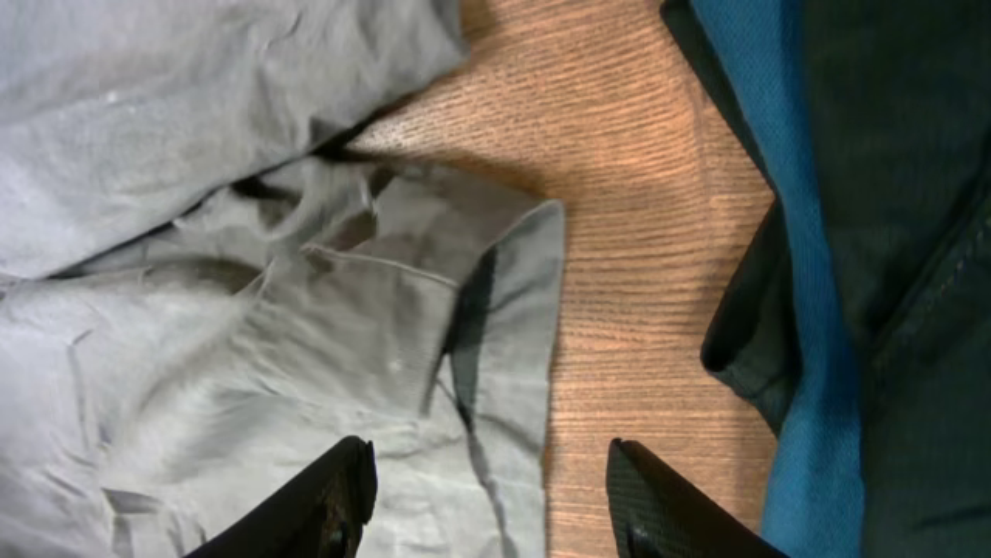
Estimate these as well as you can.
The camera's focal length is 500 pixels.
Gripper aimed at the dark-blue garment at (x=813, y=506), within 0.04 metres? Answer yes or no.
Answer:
no
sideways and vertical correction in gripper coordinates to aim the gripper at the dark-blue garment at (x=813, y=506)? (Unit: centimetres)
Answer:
It's 9.6 centimetres right and 5.2 centimetres down.
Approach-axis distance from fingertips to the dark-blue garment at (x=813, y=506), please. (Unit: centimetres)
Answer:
3.5 centimetres in the pointing direction.
